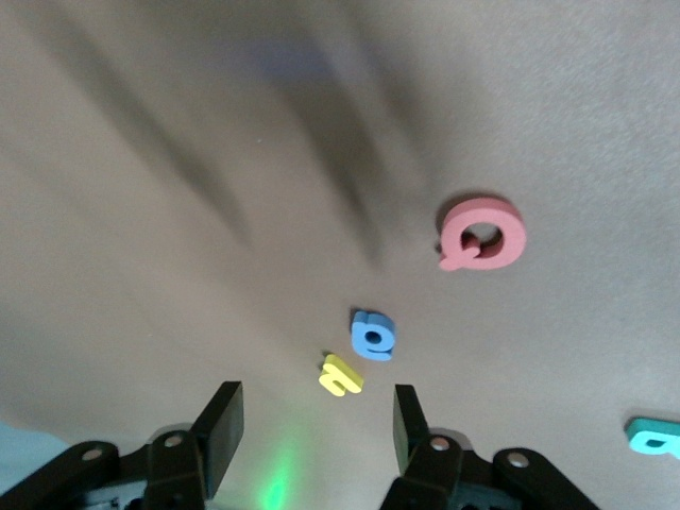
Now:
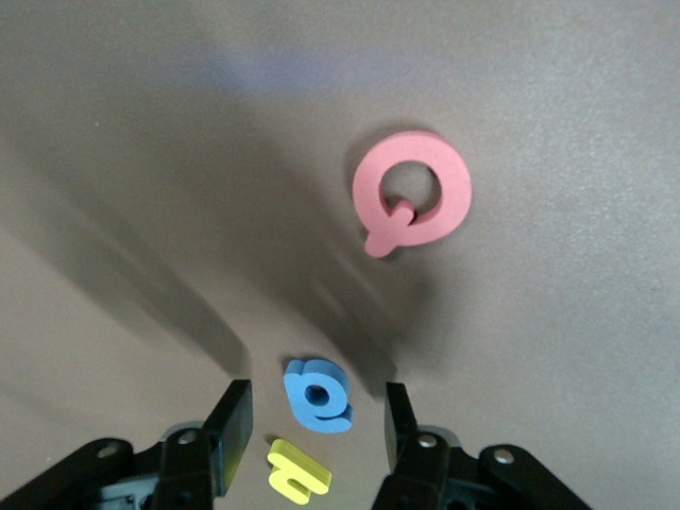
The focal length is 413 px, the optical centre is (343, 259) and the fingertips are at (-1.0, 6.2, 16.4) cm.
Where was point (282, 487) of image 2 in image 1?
[327, 384]
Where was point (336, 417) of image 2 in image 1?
[382, 352]
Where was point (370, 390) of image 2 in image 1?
[413, 341]
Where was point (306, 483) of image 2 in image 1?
[345, 384]
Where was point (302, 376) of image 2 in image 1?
[366, 325]
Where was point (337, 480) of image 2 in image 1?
[368, 386]
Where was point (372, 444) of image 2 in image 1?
[401, 370]
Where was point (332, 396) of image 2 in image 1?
[383, 340]
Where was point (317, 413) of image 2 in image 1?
[369, 347]
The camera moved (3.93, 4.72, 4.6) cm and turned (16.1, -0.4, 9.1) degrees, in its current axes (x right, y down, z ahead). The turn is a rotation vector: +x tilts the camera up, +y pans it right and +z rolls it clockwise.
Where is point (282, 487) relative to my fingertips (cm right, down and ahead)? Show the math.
Same point in image 1: (327, 384)
Lens distortion: small
Corrected for the turn = (327, 384) rotated by (-16.1, 0.4, -9.1) degrees = (361, 527)
Disparity in x = 361 - 282 = 79 px
Pixels from centre = 361 - 343 = 18 px
Depth = (focal length × move right - pixels from centre × move ahead) / disparity = (413 × 3.93 - 18 × 4.6) / 79 = (1623.09 - 82.8) / 79 = 1540.29 / 79 = 19.5 cm
Right of the camera = (x - centre x) × depth / focal length = (282 - 343) × 19.5 / 413 = -2.9 cm
Down from the camera = (y - centre y) × depth / focal length = (487 - 259) × 19.5 / 413 = 10.8 cm
From the fingertips = (right, down, depth) - fingertips = (-2.9, 10.8, 19.5) - (-1.0, 6.2, 16.4) = (-1.9, 4.6, 3.1) cm
Between the fingers? no
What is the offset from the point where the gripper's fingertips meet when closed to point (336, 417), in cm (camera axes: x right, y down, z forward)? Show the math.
Same point in image 1: (382, 352)
Lens distortion: small
Corrected for the turn = (382, 352) rotated by (-16.1, 0.4, -9.1) degrees = (415, 477)
Disparity in x = 415 - 336 = 79 px
Pixels from centre = 415 - 343 = 72 px
Depth = (focal length × move right - pixels from centre × move ahead) / disparity = (413 × 3.93 - 72 × 4.6) / 79 = (1623.09 - 331.2) / 79 = 1291.89 / 79 = 16.4 cm
Right of the camera = (x - centre x) × depth / focal length = (336 - 343) × 16.4 / 413 = -0.3 cm
Down from the camera = (y - centre y) × depth / focal length = (417 - 259) × 16.4 / 413 = 6.3 cm
From the fingertips = (right, down, depth) - fingertips = (-0.3, 6.3, 16.4) - (-1.0, 6.2, 16.4) = (0.7, 0.1, 0.0) cm
Between the fingers? yes
